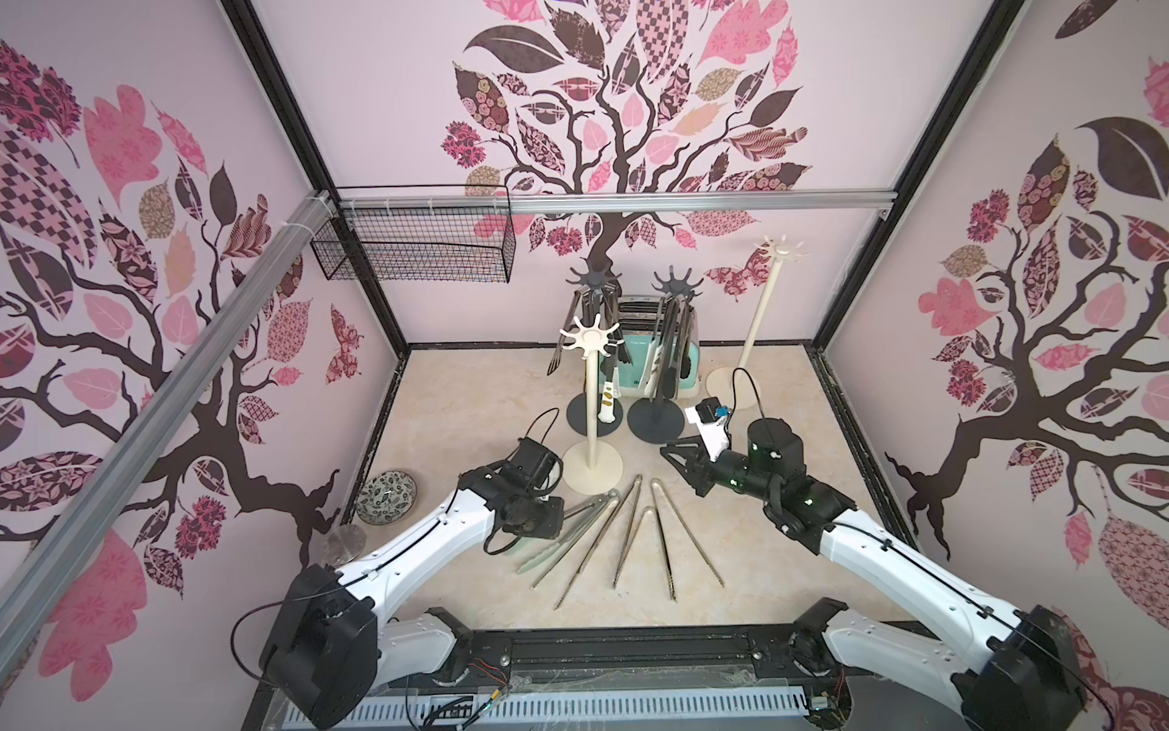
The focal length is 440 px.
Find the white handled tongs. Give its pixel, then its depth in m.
(612, 389), 0.737 m
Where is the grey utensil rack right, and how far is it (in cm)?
(660, 420), 107.1 cm
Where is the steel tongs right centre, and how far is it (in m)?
(654, 484), 0.966 m
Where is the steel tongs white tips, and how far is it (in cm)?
(650, 376), 86.1 cm
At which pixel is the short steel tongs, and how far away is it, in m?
(649, 510), 0.927 m
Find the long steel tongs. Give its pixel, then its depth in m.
(614, 500), 0.938 m
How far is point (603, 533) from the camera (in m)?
0.89
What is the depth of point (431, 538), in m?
0.50
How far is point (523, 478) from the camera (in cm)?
64.6
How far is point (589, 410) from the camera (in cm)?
81.9
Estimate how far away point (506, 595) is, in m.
0.83
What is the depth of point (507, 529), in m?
0.75
